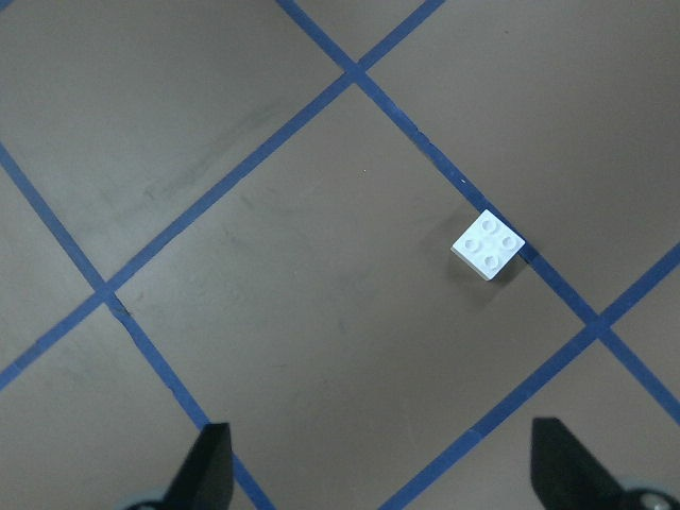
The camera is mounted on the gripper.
Estimate how far from the lens the spot at pixel (378, 345) is. I need it in cm.
=> 32.7 centimeters
Is the spot at pixel (123, 134) farther from the camera than the spot at pixel (369, 485), or is it the other way around?
=> the spot at pixel (123, 134)
What's the distance from my viewpoint to the spot at pixel (590, 60) (cm)?
=> 33.3 centimeters
What's the depth to the spot at pixel (455, 228) (cm)?
=> 33.1 centimeters
